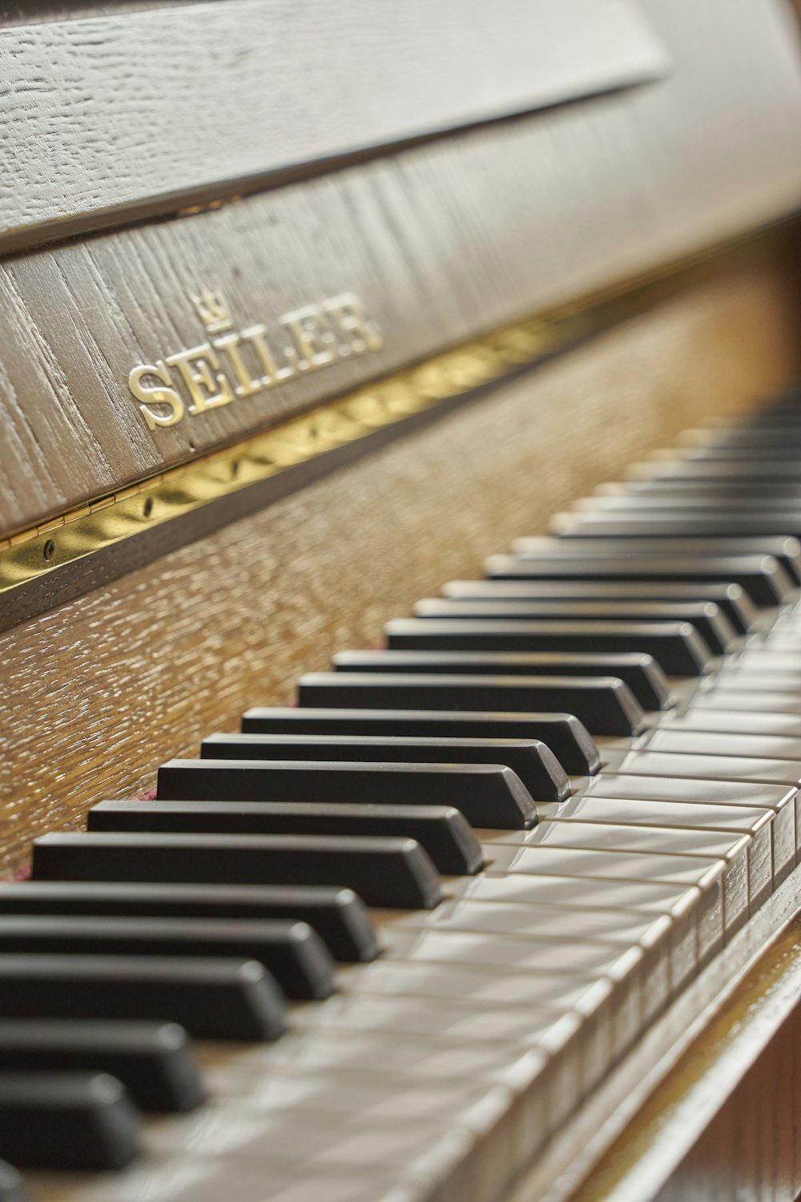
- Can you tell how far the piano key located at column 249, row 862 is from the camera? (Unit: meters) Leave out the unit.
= 0.426
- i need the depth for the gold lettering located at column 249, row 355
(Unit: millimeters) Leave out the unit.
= 532
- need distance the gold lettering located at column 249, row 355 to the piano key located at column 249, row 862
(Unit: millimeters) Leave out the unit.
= 156
